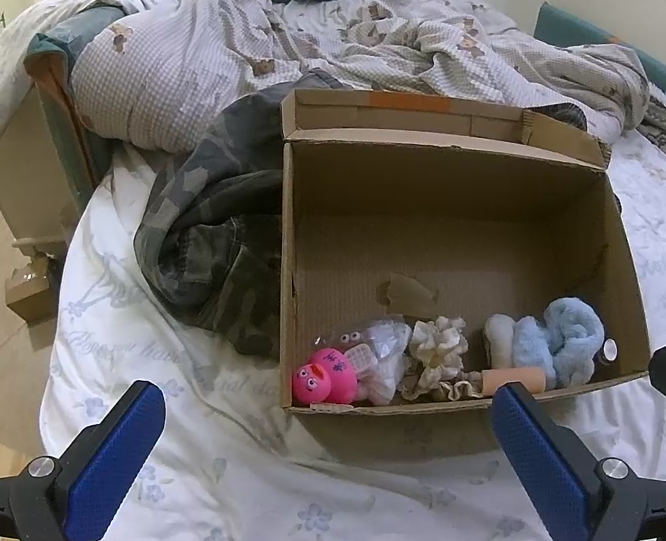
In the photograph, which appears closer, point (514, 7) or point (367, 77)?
point (367, 77)

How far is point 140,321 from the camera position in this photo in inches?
12.65

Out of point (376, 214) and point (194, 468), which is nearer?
point (194, 468)

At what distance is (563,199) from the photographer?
33.0cm

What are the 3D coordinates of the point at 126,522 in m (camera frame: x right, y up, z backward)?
(-0.145, -0.179, -0.207)

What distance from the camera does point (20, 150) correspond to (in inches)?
22.96

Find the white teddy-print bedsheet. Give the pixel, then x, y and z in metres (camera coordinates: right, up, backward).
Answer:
(268, 522), at (-0.043, -0.170, -0.222)

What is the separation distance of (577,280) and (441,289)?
0.145 meters

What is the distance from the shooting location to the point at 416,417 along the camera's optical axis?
0.964ft

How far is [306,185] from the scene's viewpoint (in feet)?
1.041

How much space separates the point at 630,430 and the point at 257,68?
673 mm

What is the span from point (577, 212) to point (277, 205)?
30.0 centimetres

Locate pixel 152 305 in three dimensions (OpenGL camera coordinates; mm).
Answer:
(-164, -32, -331)

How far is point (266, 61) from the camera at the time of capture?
54.6cm

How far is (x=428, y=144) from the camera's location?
0.271 metres

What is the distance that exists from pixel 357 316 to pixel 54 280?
876 millimetres

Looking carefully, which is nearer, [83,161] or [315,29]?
[83,161]

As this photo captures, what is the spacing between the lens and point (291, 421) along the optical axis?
0.285m
